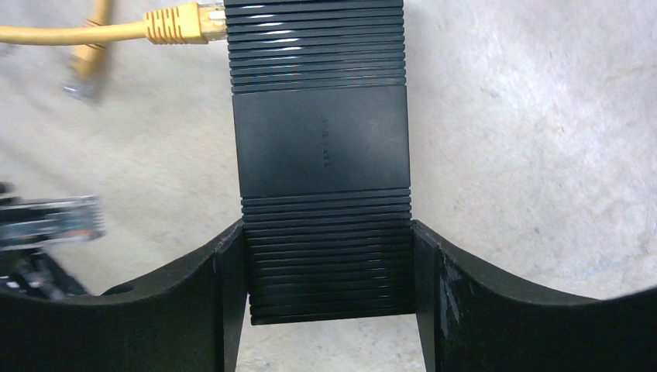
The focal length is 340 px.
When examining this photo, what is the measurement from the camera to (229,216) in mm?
196

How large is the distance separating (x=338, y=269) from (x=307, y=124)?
0.057 metres

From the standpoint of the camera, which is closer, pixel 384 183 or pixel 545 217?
pixel 384 183

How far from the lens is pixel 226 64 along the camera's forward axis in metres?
0.180

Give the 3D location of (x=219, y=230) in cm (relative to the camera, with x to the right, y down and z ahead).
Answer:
(-6.8, 2.4, 19.9)

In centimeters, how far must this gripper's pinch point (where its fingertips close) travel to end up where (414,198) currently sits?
5.7

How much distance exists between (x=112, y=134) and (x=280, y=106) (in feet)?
0.436

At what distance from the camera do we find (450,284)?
100 mm

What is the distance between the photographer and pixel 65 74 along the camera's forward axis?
19.6 centimetres

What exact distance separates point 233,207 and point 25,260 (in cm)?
16.1

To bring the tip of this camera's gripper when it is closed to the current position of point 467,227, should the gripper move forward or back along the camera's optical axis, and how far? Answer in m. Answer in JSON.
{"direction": "forward", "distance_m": 0.027}

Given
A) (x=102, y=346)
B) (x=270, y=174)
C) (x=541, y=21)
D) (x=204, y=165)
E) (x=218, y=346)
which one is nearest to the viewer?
(x=102, y=346)

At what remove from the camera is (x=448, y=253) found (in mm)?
108

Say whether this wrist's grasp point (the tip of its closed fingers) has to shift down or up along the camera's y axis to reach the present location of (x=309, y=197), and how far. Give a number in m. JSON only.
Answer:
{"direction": "up", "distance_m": 0.024}

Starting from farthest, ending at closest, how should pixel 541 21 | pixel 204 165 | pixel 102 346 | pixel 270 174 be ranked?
pixel 204 165 > pixel 541 21 > pixel 270 174 > pixel 102 346

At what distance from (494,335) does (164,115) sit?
0.627ft

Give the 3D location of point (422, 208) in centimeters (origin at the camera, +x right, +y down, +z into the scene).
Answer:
(4.6, 0.9, 17.7)

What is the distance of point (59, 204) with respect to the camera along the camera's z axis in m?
0.083

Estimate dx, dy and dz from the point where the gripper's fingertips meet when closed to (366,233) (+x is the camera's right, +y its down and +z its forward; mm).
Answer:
(14, -9, -17)

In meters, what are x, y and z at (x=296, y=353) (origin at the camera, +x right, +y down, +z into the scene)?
(-0.024, 0.100, 0.206)

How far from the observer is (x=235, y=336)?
118 mm

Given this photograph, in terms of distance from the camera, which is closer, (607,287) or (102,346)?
(102,346)

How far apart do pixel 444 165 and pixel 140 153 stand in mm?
173

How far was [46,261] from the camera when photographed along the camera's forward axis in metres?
0.224

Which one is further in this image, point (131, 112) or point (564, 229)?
point (131, 112)

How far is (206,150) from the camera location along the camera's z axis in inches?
7.50
